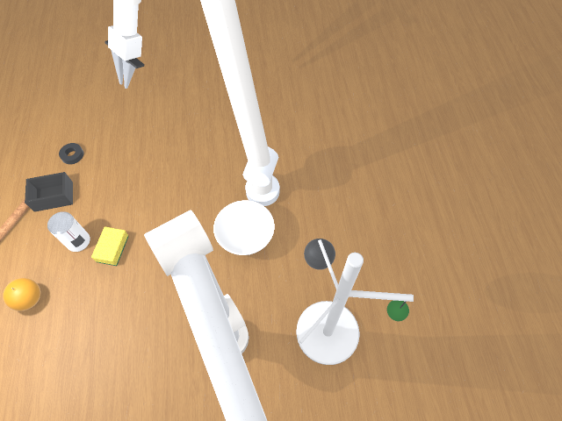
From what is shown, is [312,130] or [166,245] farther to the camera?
[312,130]

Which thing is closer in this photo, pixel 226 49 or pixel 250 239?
pixel 226 49

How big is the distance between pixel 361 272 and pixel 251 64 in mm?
857

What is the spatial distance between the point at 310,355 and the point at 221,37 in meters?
0.75

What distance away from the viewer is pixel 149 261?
3.987 feet

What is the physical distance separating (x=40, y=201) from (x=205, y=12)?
799mm

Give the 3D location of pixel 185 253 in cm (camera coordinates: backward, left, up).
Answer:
(-70.6, 15.3, -6.8)

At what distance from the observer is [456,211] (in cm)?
128.9

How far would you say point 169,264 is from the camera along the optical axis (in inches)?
27.53

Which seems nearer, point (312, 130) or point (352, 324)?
point (352, 324)

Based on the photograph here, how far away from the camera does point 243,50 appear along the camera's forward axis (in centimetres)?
85.7

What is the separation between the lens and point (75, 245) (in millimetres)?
1193

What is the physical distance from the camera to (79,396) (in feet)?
3.44

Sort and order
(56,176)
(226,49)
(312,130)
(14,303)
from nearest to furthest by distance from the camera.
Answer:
(226,49) < (14,303) < (56,176) < (312,130)

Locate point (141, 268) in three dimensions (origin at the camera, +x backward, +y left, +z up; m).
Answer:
(-1.205, 0.382, -0.160)

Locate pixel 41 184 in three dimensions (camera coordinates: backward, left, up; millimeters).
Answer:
(-1309, 713, 77)

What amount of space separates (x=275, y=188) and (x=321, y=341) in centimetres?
45.3

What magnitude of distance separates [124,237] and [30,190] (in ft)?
1.07

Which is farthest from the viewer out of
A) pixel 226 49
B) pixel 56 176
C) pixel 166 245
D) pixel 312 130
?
pixel 312 130

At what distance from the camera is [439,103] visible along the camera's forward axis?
58.61 inches

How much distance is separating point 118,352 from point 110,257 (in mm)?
249

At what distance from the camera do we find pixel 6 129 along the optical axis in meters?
1.44

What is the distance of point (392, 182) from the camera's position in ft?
4.39
